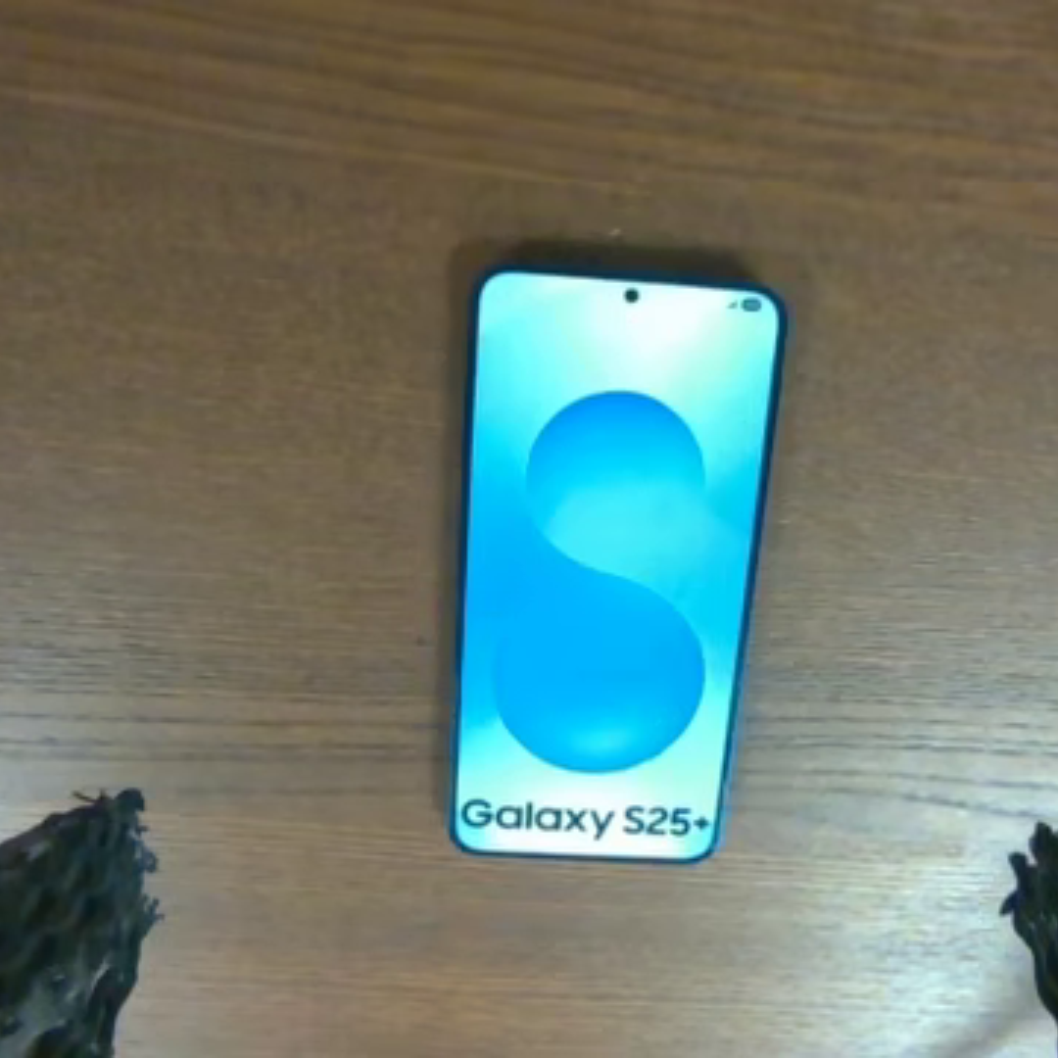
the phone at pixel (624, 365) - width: 7.4 centimetres
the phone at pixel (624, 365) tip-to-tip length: 15.6 centimetres
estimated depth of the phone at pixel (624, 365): 22.8 centimetres
